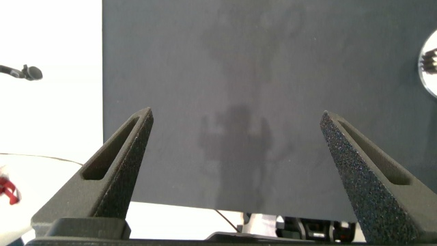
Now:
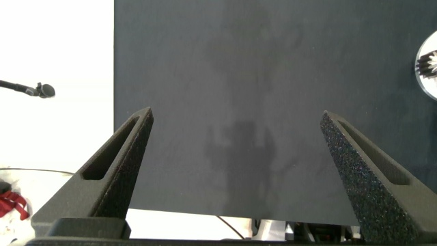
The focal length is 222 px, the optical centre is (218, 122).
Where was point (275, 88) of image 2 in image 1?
[273, 80]
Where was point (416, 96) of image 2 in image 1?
[417, 93]
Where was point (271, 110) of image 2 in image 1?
[268, 103]
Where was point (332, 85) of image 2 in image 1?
[332, 78]
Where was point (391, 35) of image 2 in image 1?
[397, 28]
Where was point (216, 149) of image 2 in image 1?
[210, 142]
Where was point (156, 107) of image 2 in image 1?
[147, 97]
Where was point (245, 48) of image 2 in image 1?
[243, 37]
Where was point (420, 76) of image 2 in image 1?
[423, 73]
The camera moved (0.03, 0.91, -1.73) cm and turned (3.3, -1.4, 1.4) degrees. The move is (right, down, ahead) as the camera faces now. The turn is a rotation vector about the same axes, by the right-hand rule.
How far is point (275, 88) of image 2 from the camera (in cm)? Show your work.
Same point in image 1: (273, 80)
Lens distortion: small
Without the rotation = (273, 80) rotated by (-3.3, 1.4, -1.4) degrees = (277, 92)
Disparity in y = 92 - 88 = 4 px, too small to triangulate
Estimated depth ≈ 41.4 cm
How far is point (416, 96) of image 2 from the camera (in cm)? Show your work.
Same point in image 1: (417, 93)
Lens distortion: small
Without the rotation = (417, 93) rotated by (-3.3, 1.4, -1.4) degrees = (425, 100)
Disparity in x = 425 - 416 = 9 px, too small to triangulate
Estimated depth ≈ 38.8 cm
